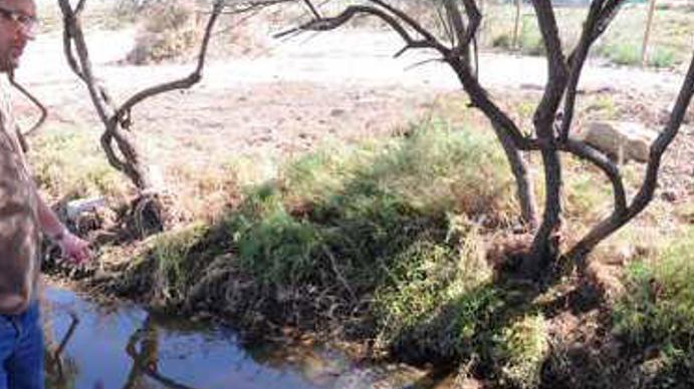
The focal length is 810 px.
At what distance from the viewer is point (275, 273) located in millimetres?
5326

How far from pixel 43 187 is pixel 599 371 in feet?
16.4

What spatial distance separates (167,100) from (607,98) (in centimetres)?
507

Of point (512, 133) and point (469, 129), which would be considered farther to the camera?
point (469, 129)

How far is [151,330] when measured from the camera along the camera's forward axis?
535 cm

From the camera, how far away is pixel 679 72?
34.3 ft

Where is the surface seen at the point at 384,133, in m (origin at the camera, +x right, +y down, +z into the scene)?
(0.32, -0.53, 7.06)

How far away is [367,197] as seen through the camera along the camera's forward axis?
5.60 meters

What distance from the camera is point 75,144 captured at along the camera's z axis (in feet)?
25.0

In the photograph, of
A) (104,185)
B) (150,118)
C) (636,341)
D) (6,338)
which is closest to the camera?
(6,338)

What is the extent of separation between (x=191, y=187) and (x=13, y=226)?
420cm

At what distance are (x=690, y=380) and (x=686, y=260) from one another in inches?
25.5

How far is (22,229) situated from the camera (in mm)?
2340

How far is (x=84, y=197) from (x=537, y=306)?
3.99 meters

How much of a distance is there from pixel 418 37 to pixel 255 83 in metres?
3.74

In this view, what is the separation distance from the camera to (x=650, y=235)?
486 centimetres

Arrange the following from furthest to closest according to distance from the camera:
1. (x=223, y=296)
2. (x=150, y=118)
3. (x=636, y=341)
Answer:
1. (x=150, y=118)
2. (x=223, y=296)
3. (x=636, y=341)

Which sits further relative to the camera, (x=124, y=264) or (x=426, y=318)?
(x=124, y=264)

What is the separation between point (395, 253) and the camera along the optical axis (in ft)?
17.1

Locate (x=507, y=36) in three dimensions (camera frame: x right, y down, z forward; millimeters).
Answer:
(2696, -2654, 13733)

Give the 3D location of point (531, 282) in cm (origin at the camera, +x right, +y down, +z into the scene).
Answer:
(108, 51, 478)

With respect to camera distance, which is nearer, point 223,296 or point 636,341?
point 636,341

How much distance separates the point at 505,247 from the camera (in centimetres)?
496
